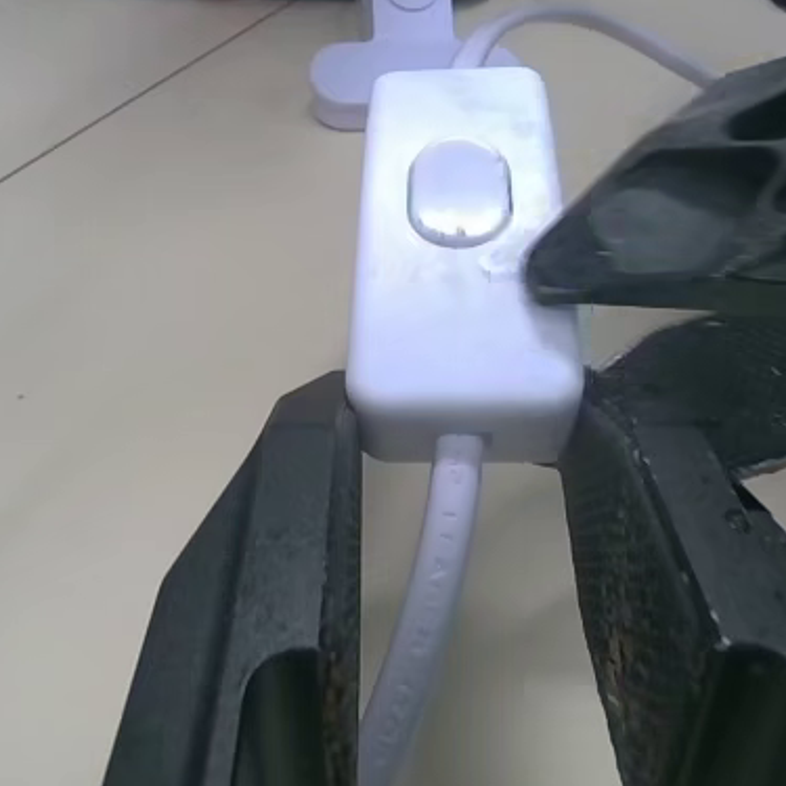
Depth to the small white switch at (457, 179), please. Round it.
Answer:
10 cm
